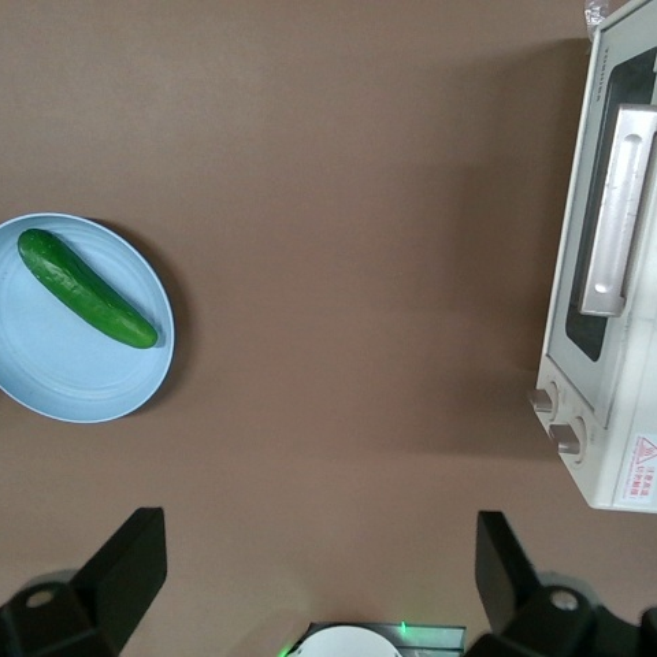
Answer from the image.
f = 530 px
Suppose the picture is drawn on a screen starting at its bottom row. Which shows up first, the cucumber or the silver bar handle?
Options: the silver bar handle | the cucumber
the cucumber

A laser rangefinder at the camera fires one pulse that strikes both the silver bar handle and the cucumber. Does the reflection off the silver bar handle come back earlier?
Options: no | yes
yes

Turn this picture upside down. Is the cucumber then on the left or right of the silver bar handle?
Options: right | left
right

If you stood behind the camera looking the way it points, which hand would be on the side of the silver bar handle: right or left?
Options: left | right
right

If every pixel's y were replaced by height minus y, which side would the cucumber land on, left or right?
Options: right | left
left

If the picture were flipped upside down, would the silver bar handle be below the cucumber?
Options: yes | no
yes

